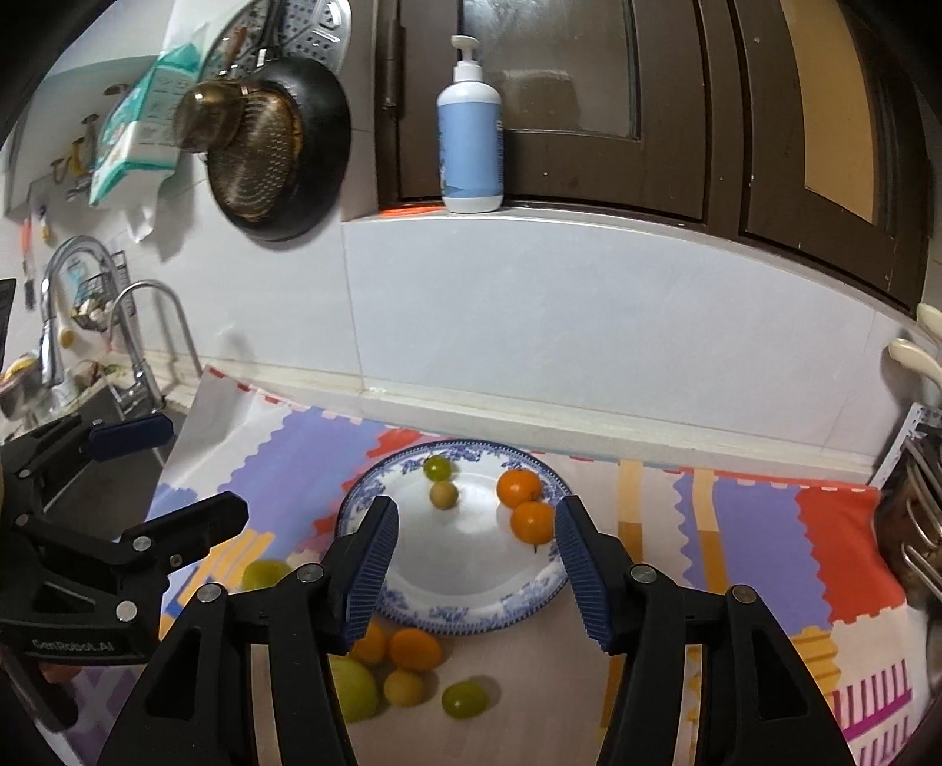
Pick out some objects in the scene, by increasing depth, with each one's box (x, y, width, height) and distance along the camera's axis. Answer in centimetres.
- green grape: [329, 655, 51, 69], 15.9 cm
- green grape: [442, 681, 47, 38], 16.8 cm
- orange fruit: [349, 620, 39, 46], 19.3 cm
- orange fruit: [389, 628, 54, 44], 19.6 cm
- green grape: [241, 559, 51, 32], 21.4 cm
- white pump bottle: [437, 35, 66, 178], 23.9 cm
- metal strainer: [207, 89, 95, 132], 27.1 cm
- blue and white plate: [337, 440, 233, 195], 27.6 cm
- orange fruit: [510, 501, 44, 45], 28.1 cm
- orange fruit: [496, 469, 46, 40], 31.4 cm
- green grape: [423, 455, 29, 27], 35.2 cm

